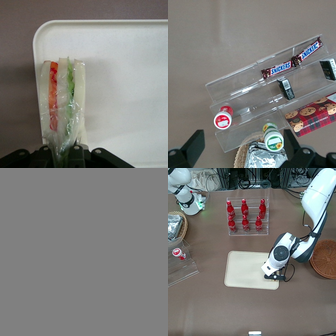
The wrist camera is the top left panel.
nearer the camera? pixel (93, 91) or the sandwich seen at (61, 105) The sandwich seen at (61, 105).
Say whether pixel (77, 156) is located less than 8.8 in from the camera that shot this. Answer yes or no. Yes.
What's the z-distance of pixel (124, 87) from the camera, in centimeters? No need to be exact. ~22 cm.
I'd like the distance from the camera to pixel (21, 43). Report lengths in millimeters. ~201 mm.
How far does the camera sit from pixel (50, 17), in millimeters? ~194 mm.
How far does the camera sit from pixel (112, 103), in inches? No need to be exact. ~9 in.
